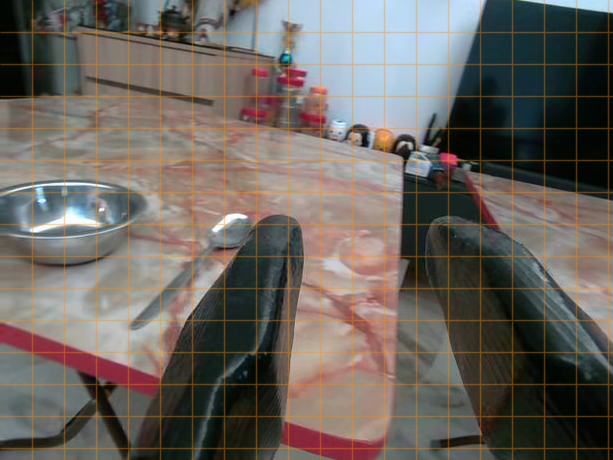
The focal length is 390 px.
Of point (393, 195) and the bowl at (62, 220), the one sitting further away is point (393, 195).
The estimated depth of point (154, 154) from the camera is 63.3 cm.
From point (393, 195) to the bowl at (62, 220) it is 48.4 cm.
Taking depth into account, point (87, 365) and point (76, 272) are 9.6 cm apart.
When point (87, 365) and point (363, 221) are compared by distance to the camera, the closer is point (87, 365).
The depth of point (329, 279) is 36.3 cm.
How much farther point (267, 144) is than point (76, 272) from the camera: 53.3 cm.
